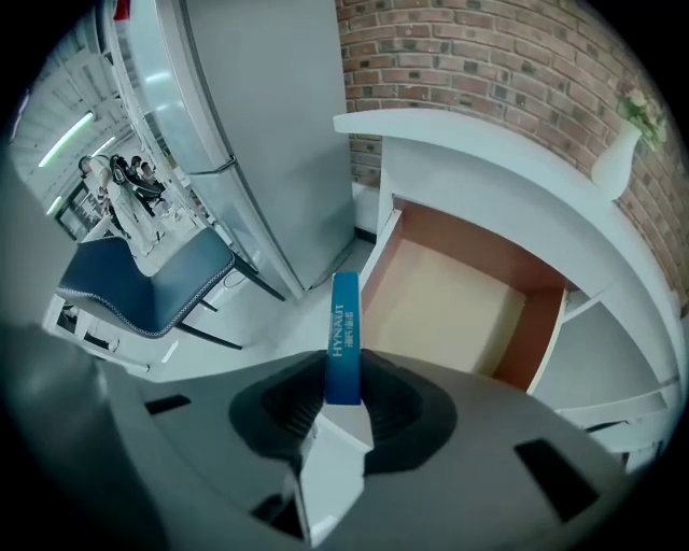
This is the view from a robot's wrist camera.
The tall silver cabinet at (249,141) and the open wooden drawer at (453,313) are 56.8 centimetres apart.
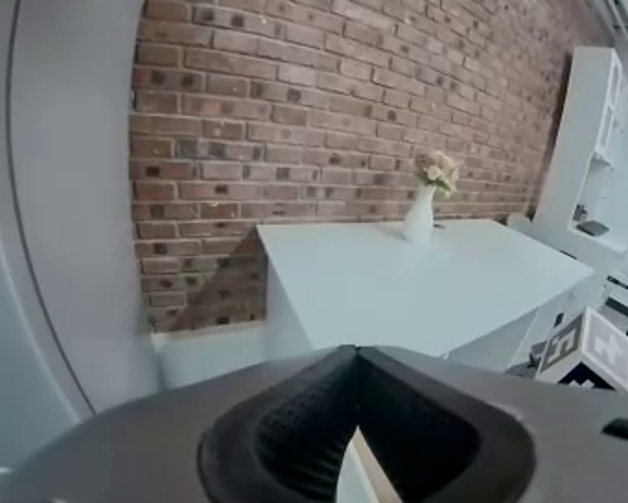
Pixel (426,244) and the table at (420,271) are 21.5 centimetres apart.
